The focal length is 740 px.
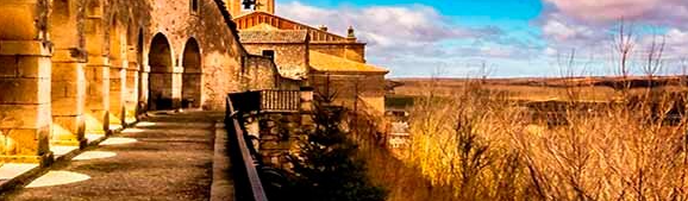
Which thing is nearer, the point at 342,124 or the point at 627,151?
the point at 627,151

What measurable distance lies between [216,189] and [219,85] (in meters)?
17.7

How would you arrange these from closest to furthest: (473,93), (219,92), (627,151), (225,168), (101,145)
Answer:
(627,151) < (225,168) < (101,145) < (473,93) < (219,92)

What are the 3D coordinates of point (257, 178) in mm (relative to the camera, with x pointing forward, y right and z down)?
(4558, -540, 483)

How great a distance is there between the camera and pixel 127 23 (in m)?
15.1

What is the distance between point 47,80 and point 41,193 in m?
1.93

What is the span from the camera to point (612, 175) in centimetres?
600

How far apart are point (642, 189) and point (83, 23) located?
7925 mm

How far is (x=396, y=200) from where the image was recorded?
12945mm

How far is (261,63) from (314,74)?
8.65 metres

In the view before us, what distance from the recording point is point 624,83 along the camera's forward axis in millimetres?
6521

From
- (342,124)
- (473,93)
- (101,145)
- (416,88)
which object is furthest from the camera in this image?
(342,124)

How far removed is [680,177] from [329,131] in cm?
797

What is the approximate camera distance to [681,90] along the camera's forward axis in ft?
19.5

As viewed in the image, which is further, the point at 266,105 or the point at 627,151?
the point at 266,105

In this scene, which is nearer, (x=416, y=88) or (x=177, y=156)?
(x=177, y=156)

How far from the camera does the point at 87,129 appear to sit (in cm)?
1243

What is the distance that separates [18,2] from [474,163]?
757cm

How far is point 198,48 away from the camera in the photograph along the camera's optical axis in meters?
23.4

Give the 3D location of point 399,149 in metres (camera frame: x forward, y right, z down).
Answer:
(17.20, 1.24, 1.11)

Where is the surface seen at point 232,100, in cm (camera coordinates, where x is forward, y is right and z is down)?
(1533, -235, 0)

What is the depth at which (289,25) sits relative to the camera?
46.5m

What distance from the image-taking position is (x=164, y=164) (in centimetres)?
919
